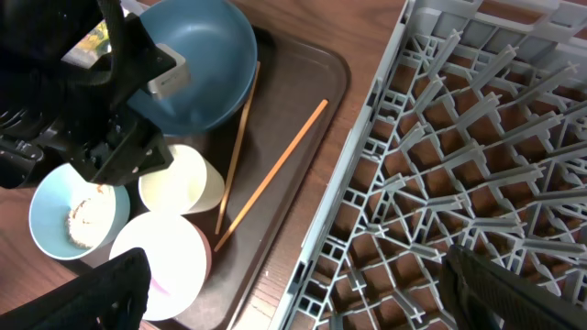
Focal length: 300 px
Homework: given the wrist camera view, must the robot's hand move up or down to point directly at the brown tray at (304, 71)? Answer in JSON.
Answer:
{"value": "up"}
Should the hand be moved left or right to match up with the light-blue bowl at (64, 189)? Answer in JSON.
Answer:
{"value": "left"}
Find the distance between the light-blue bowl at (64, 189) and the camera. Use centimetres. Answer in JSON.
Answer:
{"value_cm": 39.5}
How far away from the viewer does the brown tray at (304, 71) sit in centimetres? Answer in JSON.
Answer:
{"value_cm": 41.1}
